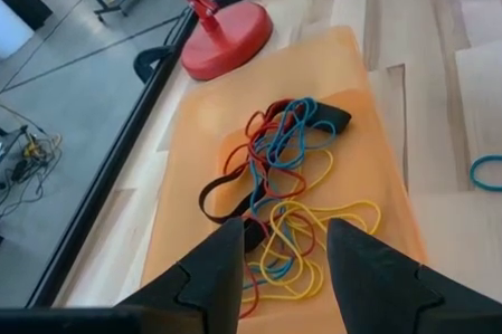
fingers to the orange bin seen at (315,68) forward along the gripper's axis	0.286 meters
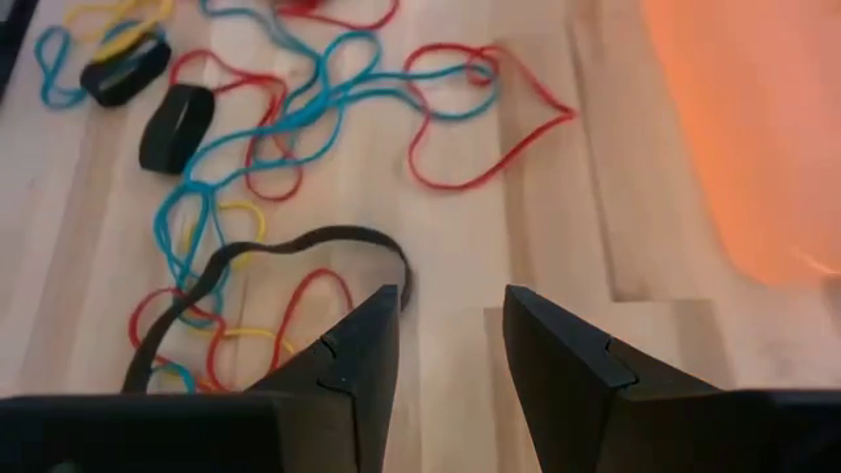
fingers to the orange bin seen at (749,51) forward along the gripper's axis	0.147 meters
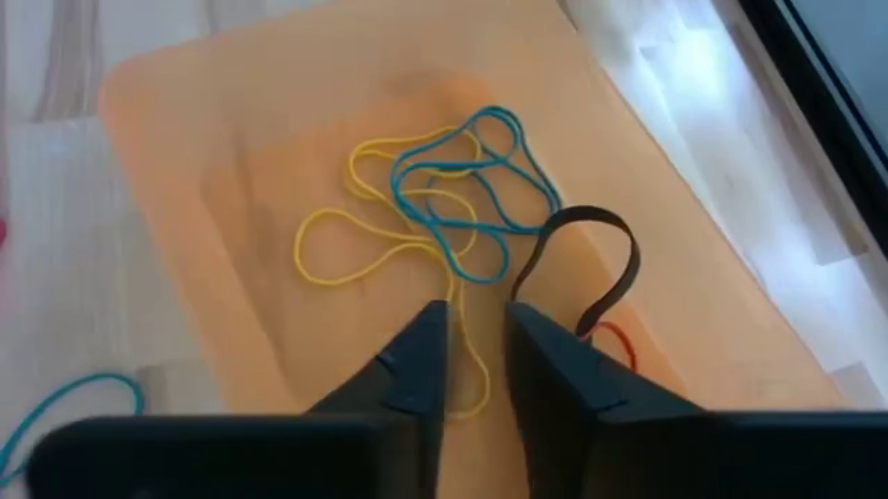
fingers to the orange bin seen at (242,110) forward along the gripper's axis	0.149 meters
